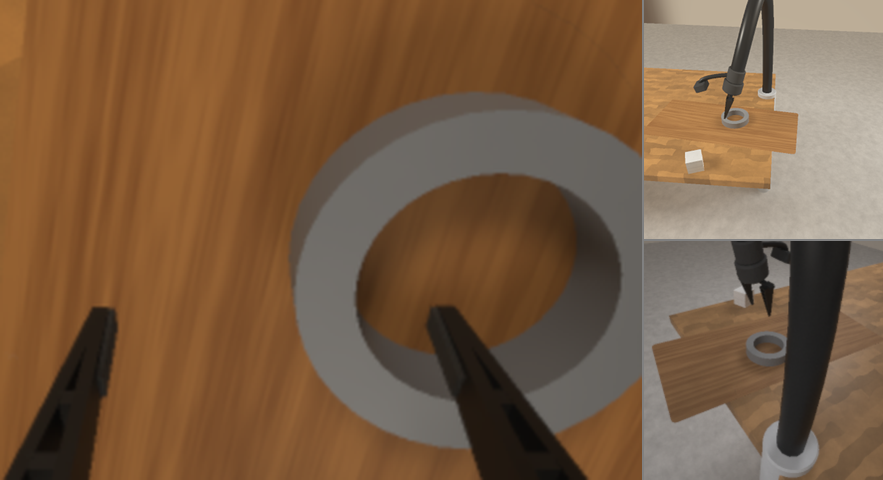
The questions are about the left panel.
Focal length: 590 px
Input: How far apart are the spot at pixel (3,92) and the spot at pixel (24,260) in real space, point to point? Use a full sentence.
Output: A straight line from the spot at pixel (3,92) to the spot at pixel (24,260) would be 2.3 inches long.
Input: Compute the depth of the spot at pixel (24,260) in camera coordinates. Use a full sentence.
Output: Relative to the camera, the spot at pixel (24,260) sits at a depth of 7.7 inches.
Input: I'm trying to tell which is farther from the camera, the spot at pixel (150,171) or the spot at pixel (106,418). Use a full sentence.
Output: Between the spot at pixel (150,171) and the spot at pixel (106,418), the greater distance from the camera belongs to the spot at pixel (106,418).
Input: Taking depth into account, what's the distance between the spot at pixel (360,140) and the spot at pixel (150,171)? Use a full sentence.
Output: The distance separating the spot at pixel (360,140) and the spot at pixel (150,171) is roughly 2.7 inches.
